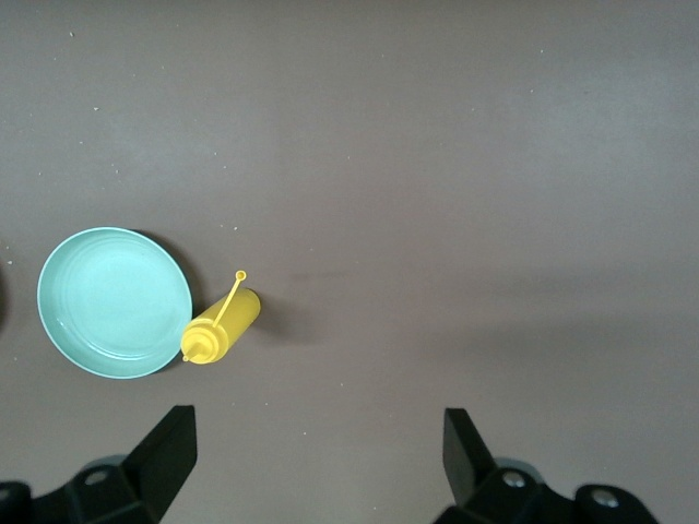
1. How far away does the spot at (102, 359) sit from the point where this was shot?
It's 55.8 centimeters away.
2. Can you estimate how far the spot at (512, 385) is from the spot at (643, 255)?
Estimated: 23.5 centimeters.
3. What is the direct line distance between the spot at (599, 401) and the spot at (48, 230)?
Around 76.3 centimeters, point to point.
